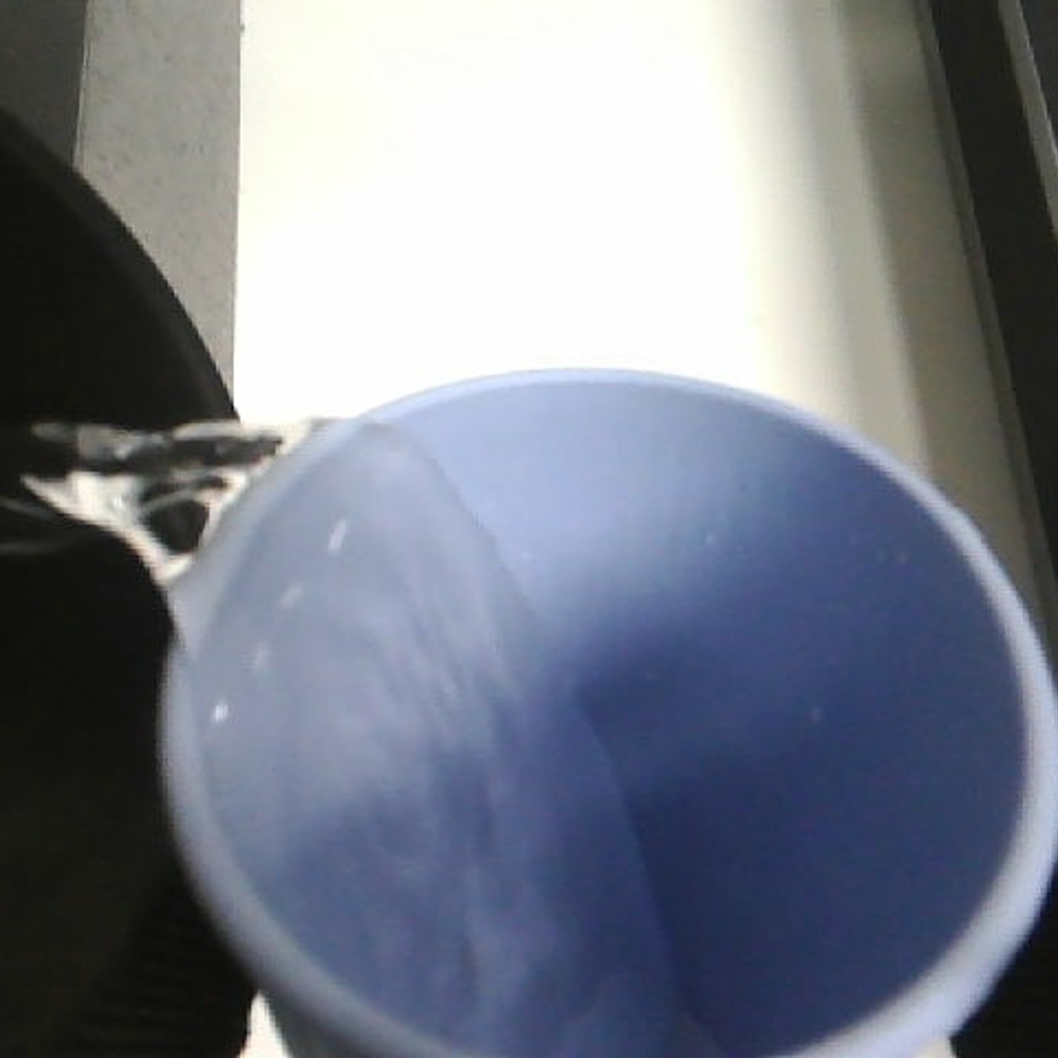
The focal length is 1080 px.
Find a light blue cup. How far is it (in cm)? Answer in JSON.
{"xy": [609, 721], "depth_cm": 14.4}
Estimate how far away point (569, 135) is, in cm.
44.8
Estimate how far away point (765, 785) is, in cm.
12.7
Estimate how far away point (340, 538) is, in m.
0.105
